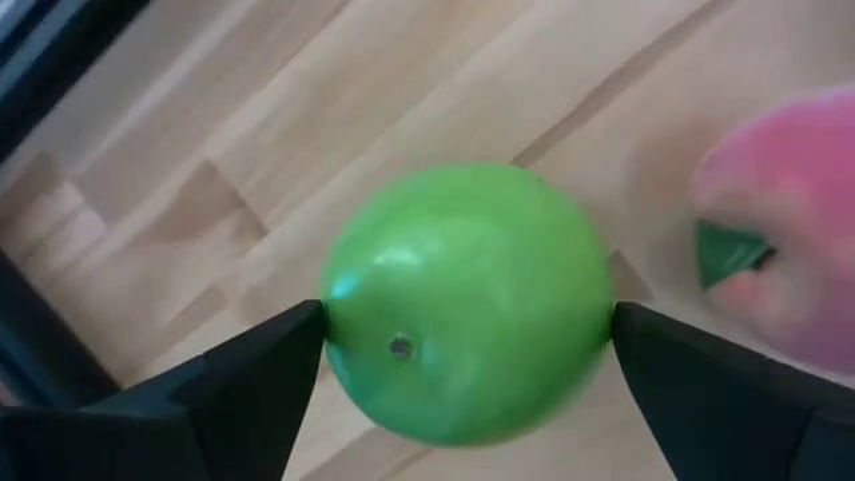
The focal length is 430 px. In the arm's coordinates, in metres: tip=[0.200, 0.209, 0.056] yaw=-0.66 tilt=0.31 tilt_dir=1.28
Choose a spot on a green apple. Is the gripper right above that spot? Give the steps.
Green apple: pixel (466, 301)
Spot straight below the gripper: (471, 319)
Offset right in the picture ≈ 0.000 m
Offset up in the picture ≈ 0.008 m
Picture right, in the arm's axes = (cos(yaw), sin(yaw)) = (cos(-0.66), sin(-0.66)) = (0.790, -0.613)
Picture up, in the arm's axes = (-sin(yaw), cos(yaw)) = (0.613, 0.790)
Move = offset right × picture right + offset up × picture up = 0.000 × (0.790, -0.613) + 0.008 × (0.613, 0.790) = (0.005, 0.006) m
Goal = tip + move = (0.200, 0.209) + (0.005, 0.006) = (0.205, 0.215) m
Length of the move = √(0.005² + 0.006²) = 0.008 m
Lined up (within 0.02 m)? 0.008 < 0.02, so yes
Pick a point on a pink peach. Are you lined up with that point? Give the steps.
Pink peach: pixel (788, 254)
Spot straight below the gripper: (471, 319)
Offset right in the picture ≈ 0.083 m
Offset up in the picture ≈ 0.016 m
Picture right, in the arm's axes = (cos(yaw), sin(yaw)) = (cos(-0.66), sin(-0.66)) = (0.790, -0.613)
Picture up, in the arm's axes = (-sin(yaw), cos(yaw)) = (0.613, 0.790)
Move = offset right × picture right + offset up × picture up = 0.083 × (0.790, -0.613) + 0.016 × (0.613, 0.790) = (0.075, -0.038) m
Goal = tip + move = (0.200, 0.209) + (0.075, -0.038) = (0.275, 0.171) m
Length of the move = √(0.075² + (-0.038)²) = 0.084 m
Lined up (within 0.02 m)? 0.084 ≥ 0.02, so no
